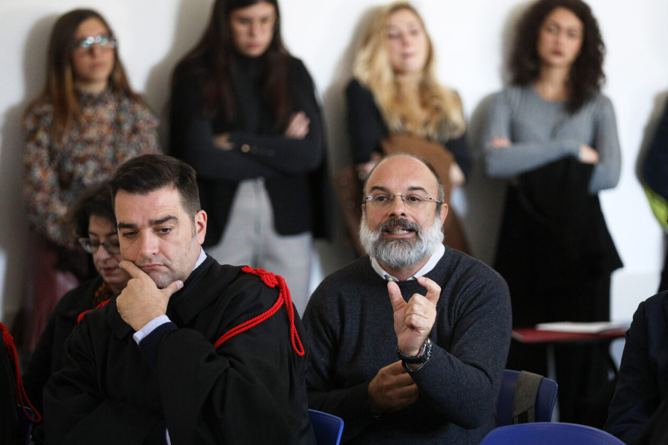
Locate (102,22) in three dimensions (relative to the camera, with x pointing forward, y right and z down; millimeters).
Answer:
(8727, -1274, -1099)

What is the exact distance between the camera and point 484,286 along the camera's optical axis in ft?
16.9

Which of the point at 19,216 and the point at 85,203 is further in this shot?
the point at 19,216

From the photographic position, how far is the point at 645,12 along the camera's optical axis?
11.1 meters

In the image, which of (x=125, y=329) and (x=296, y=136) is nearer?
(x=125, y=329)

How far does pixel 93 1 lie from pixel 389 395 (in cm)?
517

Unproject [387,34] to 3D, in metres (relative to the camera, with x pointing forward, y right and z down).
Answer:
(9.82, 0.33, -1.16)

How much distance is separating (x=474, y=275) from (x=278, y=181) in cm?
391

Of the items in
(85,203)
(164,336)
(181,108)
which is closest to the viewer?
(164,336)

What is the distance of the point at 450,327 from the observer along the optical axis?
202 inches

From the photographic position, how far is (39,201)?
841 cm

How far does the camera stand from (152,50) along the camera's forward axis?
9.53m

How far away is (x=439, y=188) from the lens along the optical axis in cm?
571

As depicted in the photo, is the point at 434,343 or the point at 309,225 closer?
the point at 434,343

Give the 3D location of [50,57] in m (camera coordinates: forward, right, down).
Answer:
(8.70, -1.55, -0.90)

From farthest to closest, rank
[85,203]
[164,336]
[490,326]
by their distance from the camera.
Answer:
[85,203] > [490,326] > [164,336]

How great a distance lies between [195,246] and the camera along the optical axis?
14.8ft

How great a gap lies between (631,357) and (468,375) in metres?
0.46

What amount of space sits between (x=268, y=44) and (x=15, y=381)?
180 inches

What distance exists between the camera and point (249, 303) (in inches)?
170

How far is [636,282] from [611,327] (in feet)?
11.6

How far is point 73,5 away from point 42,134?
107cm

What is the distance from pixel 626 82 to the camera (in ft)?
36.5
